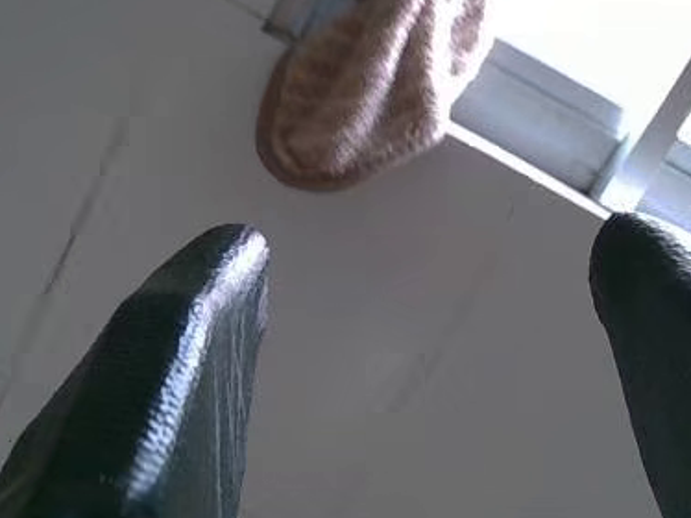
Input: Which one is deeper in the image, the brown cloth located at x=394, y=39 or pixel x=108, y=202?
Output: pixel x=108, y=202
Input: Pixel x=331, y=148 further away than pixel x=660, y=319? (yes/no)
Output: yes
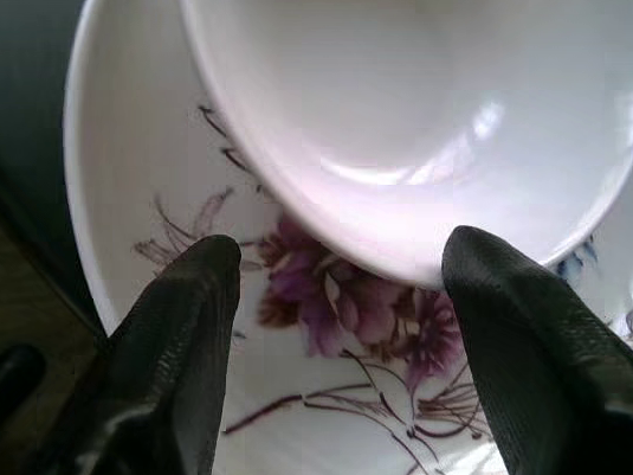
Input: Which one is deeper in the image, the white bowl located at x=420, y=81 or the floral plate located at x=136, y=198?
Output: the white bowl
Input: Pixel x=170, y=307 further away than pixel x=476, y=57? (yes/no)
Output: no
